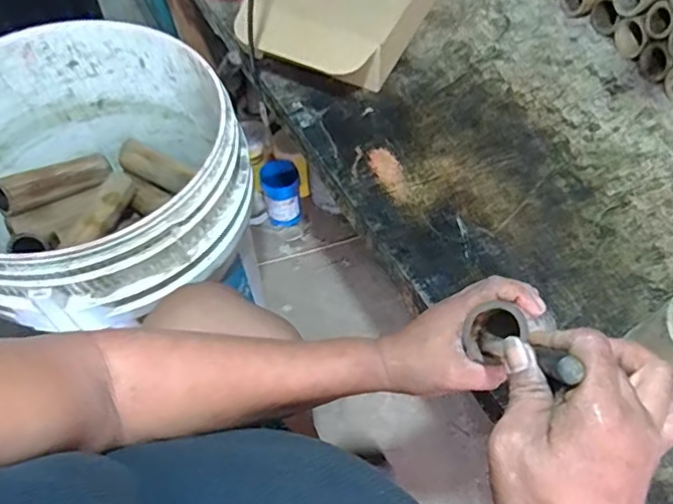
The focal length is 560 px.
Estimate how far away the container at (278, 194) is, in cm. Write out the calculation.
Opposite edges: (275, 158), (282, 229)
Actual span: about 16.5 cm
Span in the image = sqrt((282 - 275)^2 + (229 - 158)^2) = 71 px
Distance from the camera = focal length * actual span / span in the image = 560 * 16.5 / 71 = 130.1 cm
